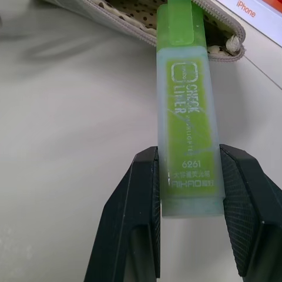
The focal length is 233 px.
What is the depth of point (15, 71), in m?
0.178
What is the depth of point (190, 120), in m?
0.094
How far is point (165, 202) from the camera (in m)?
0.083
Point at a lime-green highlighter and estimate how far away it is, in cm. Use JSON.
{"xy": [188, 111], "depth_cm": 9.5}
